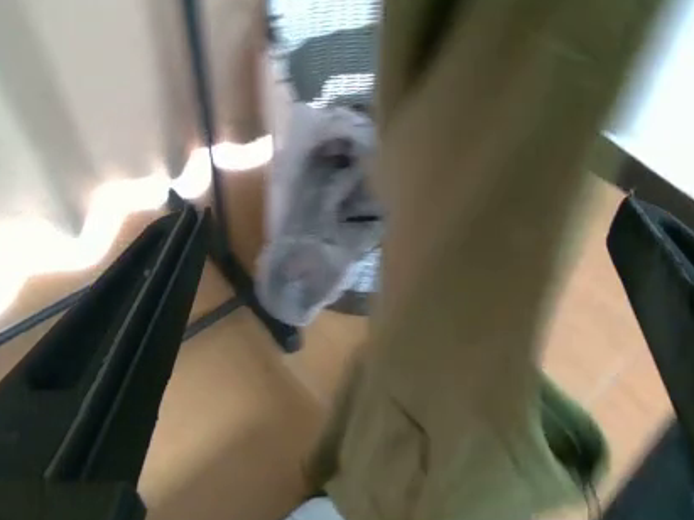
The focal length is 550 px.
Of the spot at [53, 86] and the spot at [218, 330], the one nearer the lens is the spot at [53, 86].
In camera coordinates, the spot at [223, 453] has a depth of 82 cm.
The camera's distance to the spot at [151, 58] comes out to 79 cm.
